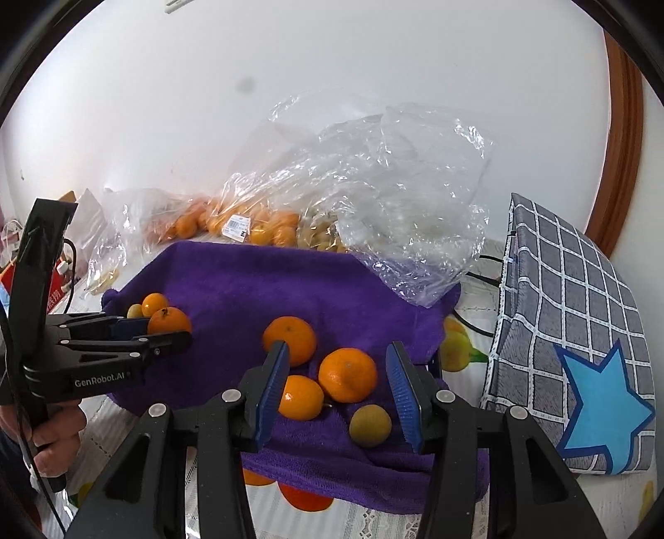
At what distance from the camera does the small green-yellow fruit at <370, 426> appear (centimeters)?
Approximately 13.6 centimeters.
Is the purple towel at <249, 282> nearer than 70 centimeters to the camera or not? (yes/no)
yes
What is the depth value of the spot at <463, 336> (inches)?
It's about 8.8 inches away.
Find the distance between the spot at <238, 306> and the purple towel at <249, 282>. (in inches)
It comes to 1.6 inches.
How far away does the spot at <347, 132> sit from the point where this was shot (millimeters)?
It's about 325 millimeters away.
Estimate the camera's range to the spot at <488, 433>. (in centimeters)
6.0 centimeters or so.
